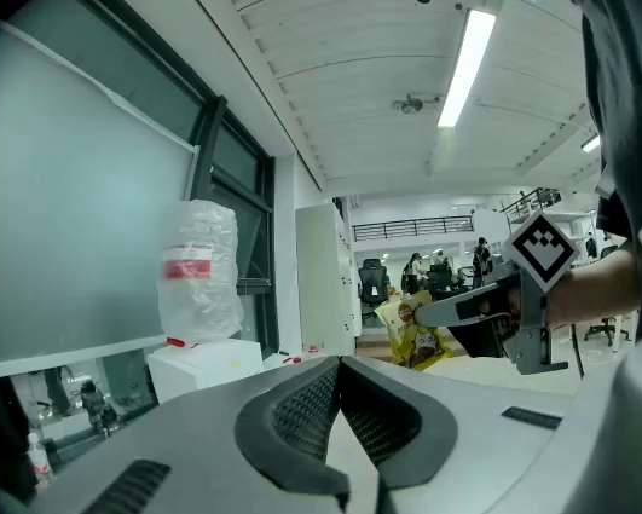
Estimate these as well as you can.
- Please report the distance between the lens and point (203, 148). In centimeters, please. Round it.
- approximately 111 centimeters
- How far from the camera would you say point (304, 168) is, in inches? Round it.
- approximately 100 inches
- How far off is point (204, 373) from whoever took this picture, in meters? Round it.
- approximately 0.40 meters
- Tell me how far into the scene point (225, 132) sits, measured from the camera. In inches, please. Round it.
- approximately 61 inches
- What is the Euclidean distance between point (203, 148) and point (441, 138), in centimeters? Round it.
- approximately 294 centimeters
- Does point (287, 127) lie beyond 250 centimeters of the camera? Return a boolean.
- false
